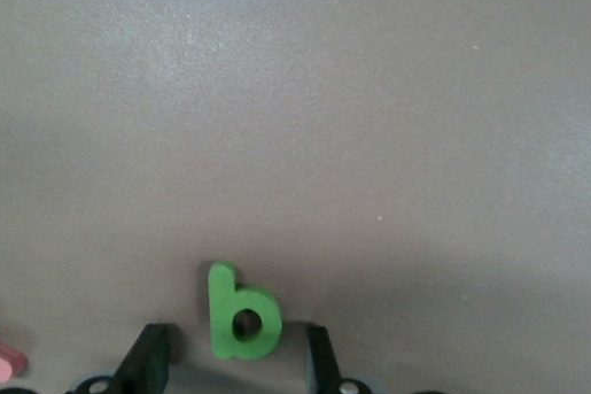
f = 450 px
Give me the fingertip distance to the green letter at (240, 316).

0.016 meters

